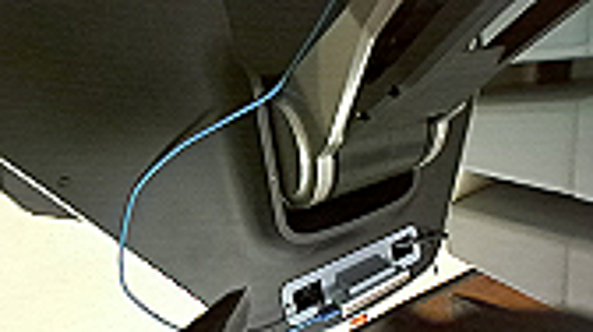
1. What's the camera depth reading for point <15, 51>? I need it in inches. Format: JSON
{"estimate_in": 10.3}
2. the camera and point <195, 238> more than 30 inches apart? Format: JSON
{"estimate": false}
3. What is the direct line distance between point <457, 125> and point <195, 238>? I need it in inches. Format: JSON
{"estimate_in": 16.5}
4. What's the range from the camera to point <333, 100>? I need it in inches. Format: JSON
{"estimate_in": 9.8}
